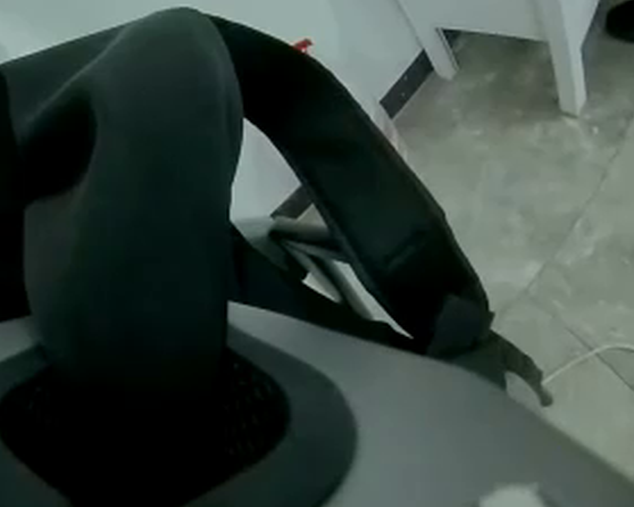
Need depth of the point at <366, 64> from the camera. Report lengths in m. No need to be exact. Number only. 1.03
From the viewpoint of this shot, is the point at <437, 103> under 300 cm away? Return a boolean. true
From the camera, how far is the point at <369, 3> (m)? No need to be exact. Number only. 0.90
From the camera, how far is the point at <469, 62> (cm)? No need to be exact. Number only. 121
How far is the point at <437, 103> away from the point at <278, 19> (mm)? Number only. 704
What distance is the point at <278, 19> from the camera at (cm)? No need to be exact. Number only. 75
